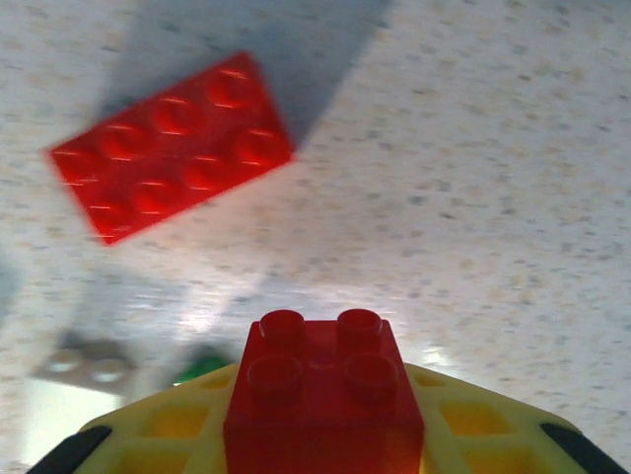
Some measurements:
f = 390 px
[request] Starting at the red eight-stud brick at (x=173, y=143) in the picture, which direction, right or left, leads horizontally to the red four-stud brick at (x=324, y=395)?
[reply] Right.
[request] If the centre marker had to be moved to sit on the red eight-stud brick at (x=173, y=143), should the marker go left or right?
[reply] Left.
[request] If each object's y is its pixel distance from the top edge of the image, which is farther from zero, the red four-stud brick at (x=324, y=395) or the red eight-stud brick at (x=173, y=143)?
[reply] The red four-stud brick.
